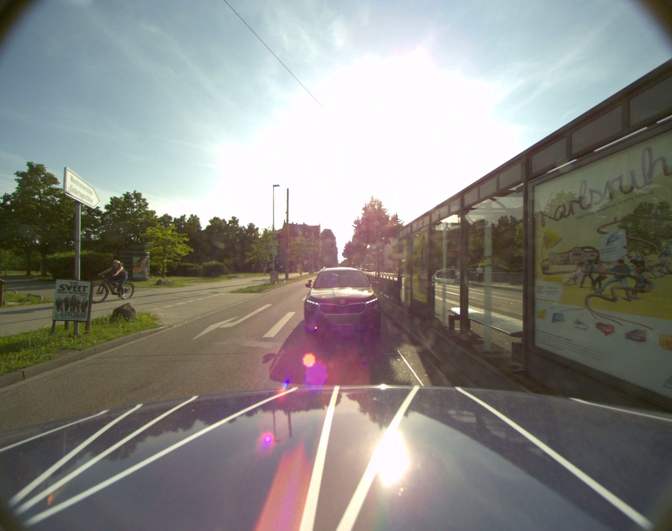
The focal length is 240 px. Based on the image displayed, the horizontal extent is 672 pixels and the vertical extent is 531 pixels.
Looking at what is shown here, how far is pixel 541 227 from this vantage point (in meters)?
2.40

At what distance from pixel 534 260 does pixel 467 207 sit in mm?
1603

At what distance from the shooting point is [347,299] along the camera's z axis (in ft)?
17.4

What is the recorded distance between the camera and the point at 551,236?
228cm

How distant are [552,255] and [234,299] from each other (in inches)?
498

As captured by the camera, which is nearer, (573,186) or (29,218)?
(573,186)

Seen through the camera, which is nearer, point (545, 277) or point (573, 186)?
point (573, 186)

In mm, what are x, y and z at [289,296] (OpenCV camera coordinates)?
(-2758, 1638, 13661)

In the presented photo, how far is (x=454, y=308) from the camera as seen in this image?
8142mm

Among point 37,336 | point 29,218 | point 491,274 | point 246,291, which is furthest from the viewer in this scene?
point 29,218

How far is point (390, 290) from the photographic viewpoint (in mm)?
9370

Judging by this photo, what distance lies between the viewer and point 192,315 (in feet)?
27.4

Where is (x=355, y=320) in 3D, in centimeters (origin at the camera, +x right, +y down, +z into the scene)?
(36, 107, 486)

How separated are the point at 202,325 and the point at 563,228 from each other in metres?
8.20

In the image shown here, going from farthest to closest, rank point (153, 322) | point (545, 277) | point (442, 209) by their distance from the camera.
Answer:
point (153, 322), point (442, 209), point (545, 277)

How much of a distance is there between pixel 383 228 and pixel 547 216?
1312cm

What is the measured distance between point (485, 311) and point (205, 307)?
10.1m

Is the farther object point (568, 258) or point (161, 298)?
point (161, 298)

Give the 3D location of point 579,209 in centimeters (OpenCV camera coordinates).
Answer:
(209, -50, 204)

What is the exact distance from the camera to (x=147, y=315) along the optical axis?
25.9 feet

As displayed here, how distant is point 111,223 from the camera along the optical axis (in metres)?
39.8

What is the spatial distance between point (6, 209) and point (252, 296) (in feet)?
124

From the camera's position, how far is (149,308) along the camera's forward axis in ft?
30.1
